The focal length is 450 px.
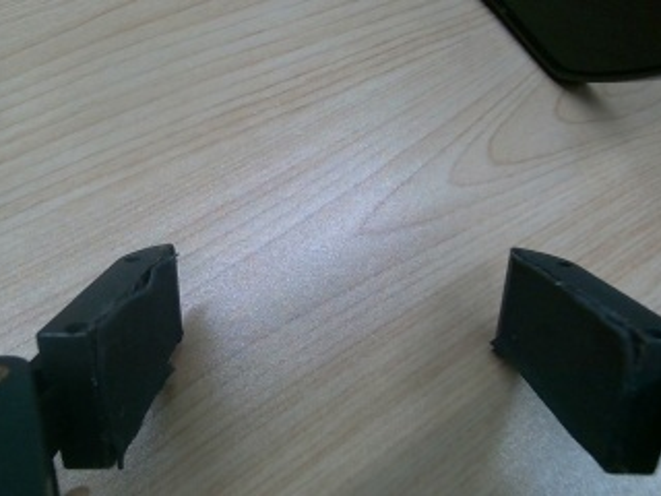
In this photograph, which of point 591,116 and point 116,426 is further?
point 591,116

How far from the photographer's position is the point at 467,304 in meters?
0.108

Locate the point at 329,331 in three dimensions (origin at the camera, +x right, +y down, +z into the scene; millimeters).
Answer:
(0, 19, 102)

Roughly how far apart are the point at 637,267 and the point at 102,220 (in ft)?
0.445

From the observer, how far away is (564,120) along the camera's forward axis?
0.141 metres

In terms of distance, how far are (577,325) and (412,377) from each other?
36 mm

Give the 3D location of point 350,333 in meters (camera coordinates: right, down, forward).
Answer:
(0.004, 0.019, 0.102)

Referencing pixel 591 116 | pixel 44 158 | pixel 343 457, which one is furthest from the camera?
pixel 591 116

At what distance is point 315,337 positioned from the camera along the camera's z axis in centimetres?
10.1

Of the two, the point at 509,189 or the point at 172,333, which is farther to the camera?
the point at 509,189

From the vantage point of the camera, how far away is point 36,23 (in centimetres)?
14.8

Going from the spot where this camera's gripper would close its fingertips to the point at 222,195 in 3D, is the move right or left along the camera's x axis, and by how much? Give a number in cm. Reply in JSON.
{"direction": "left", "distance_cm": 3.1}

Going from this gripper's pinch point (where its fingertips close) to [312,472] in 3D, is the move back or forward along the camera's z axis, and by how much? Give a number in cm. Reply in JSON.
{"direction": "back", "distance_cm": 2.6}

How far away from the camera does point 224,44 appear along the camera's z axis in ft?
0.487

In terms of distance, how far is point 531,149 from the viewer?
0.439 ft

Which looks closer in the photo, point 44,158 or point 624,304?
point 624,304

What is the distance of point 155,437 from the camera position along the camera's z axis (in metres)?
0.088

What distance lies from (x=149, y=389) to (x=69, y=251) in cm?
5.6

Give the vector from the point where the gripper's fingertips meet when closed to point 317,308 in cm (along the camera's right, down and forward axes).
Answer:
(-0.5, 0.8, -0.9)

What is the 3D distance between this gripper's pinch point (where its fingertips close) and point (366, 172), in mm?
31

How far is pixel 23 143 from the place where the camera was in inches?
4.79

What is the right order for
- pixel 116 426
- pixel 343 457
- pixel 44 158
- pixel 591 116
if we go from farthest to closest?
pixel 591 116 > pixel 44 158 > pixel 343 457 > pixel 116 426

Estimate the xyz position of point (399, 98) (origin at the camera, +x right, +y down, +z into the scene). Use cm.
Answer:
(2.1, -4.7, 14.1)

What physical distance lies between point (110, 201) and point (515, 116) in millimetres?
120

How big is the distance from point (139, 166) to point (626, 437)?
0.393 feet

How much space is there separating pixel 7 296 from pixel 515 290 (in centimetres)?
11.2

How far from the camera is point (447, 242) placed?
116 millimetres
